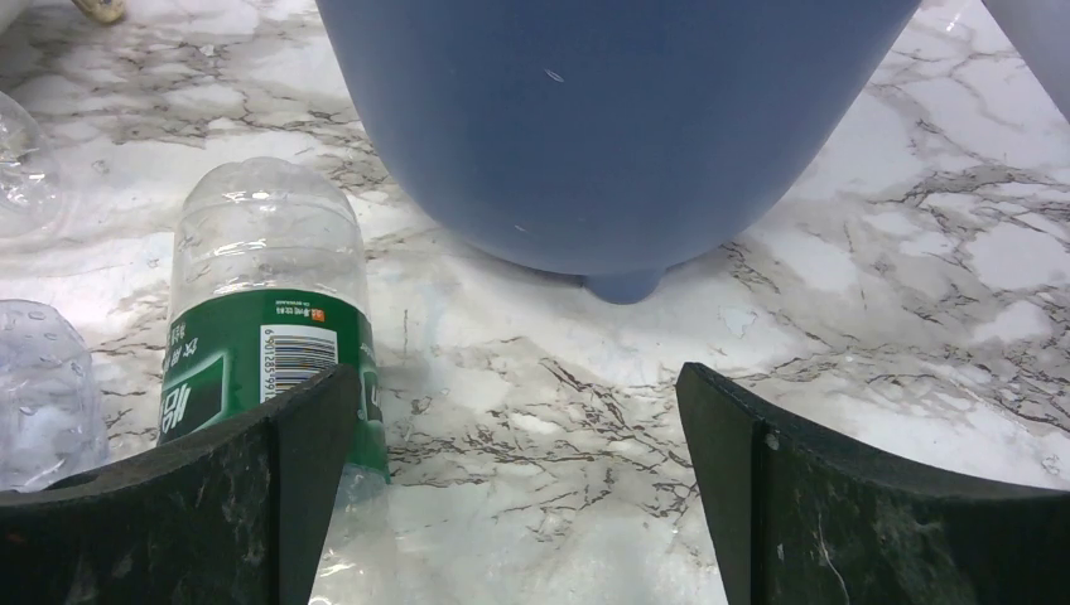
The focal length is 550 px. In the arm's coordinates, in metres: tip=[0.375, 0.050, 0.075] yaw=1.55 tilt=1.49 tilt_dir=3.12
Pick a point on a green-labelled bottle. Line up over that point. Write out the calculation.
Green-labelled bottle: at (271, 328)
Where the gripper would land: (516, 456)
Error right in the image ≈ -0.070 m
Error up in the image ≈ 0.017 m
Image right, in the arm's axes = (cos(yaw), sin(yaw)) = (cos(1.55), sin(1.55)) = (0.021, 1.000)
Image up, in the arm's axes = (-sin(yaw), cos(yaw)) = (-1.000, 0.021)
Move = error right · image right + error up · image up = -0.070 · (0.021, 1.000) + 0.017 · (-1.000, 0.021) = (-0.018, -0.070) m
New position = tip + move = (0.375, 0.050) + (-0.018, -0.070) = (0.357, -0.020) m
Length of the move = √((-0.018)² + (-0.070)²) = 0.072 m
Lined up already (within 0.02 m)? 0.072 ≥ 0.02, so no
